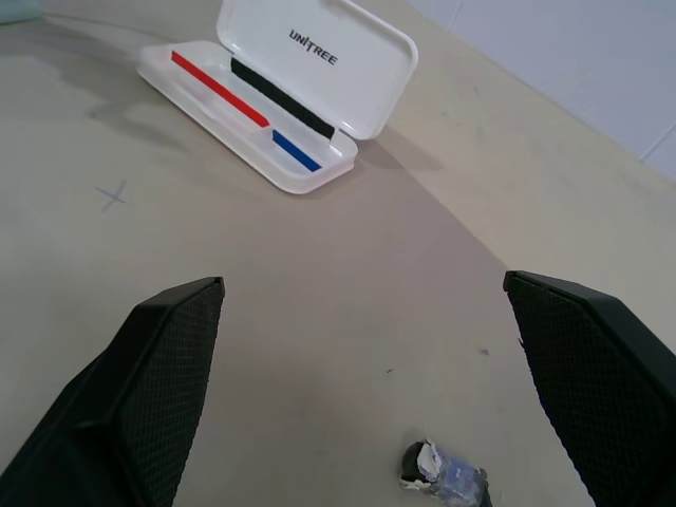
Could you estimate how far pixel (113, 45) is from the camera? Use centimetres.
37.7 centimetres from the camera.
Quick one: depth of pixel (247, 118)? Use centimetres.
35.8 centimetres or so.
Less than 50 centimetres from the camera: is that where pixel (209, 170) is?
Yes.
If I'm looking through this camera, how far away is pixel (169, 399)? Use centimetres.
It's 7.0 centimetres away.
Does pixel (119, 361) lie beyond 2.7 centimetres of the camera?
Yes.
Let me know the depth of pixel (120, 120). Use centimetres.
Around 31.8 centimetres.
